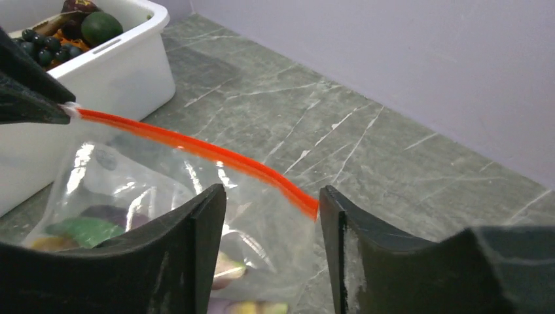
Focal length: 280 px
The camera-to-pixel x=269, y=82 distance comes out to 524 millimeters.
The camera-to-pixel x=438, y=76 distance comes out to 387 millimeters.
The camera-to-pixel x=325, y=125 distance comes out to 450 millimeters.
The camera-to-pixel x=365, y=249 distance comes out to 71 millimeters.
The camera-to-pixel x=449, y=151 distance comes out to 407 millimeters.
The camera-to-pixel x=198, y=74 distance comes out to 549 millimeters.
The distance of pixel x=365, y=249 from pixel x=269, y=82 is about 481 millimeters.
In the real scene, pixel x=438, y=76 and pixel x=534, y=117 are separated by 119 millimeters, point to point.
